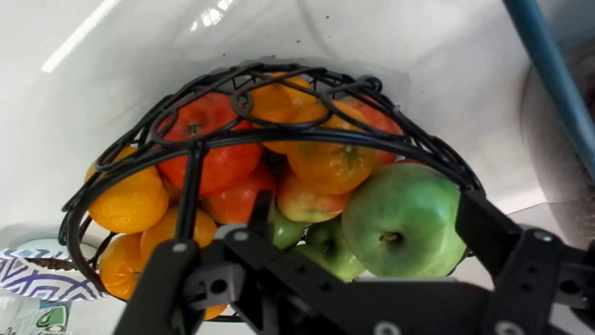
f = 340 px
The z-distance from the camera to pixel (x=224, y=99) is 21 centimeters.
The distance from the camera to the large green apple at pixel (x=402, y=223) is 20 centimeters.
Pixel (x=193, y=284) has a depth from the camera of 11 centimeters.
